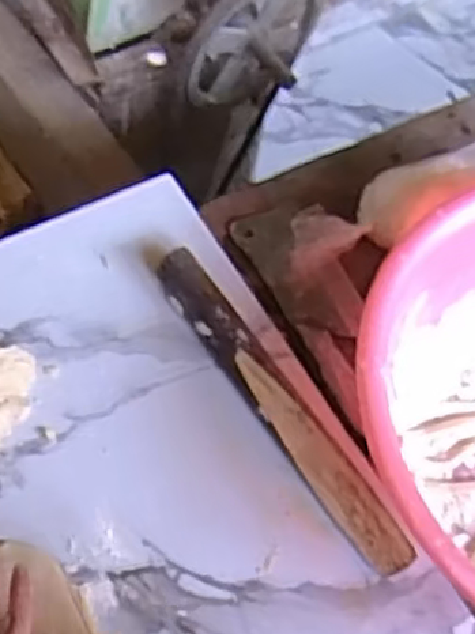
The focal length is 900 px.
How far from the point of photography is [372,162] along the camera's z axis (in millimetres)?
898

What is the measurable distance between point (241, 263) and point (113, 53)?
17.72 inches

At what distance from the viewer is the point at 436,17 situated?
7.777 feet

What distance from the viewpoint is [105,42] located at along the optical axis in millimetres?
1111

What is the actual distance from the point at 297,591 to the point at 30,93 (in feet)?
2.474

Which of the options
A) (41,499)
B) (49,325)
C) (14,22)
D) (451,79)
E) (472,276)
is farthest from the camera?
(451,79)

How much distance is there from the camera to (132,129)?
120.1cm

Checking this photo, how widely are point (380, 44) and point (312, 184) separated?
150.1 centimetres

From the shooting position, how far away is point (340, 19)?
2.195m

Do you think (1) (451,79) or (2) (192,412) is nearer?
(2) (192,412)

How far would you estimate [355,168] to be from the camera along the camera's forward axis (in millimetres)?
890

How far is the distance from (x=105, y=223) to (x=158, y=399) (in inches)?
6.83

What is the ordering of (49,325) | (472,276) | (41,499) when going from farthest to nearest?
(472,276)
(49,325)
(41,499)

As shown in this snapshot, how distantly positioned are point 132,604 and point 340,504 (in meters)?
0.177

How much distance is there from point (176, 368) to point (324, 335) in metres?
0.136

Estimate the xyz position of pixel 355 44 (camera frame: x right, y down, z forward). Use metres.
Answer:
(0.266, -0.628, 2.227)

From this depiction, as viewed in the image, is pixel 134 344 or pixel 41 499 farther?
pixel 134 344

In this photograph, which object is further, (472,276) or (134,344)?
(472,276)

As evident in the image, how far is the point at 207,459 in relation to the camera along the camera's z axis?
0.705 m

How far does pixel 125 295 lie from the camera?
76.3 centimetres

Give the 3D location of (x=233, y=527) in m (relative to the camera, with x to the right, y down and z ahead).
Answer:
(-0.003, 0.162, 0.680)

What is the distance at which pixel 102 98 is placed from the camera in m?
1.150

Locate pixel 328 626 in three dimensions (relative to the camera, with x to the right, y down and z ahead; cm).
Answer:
(6.8, 23.2, 66.3)
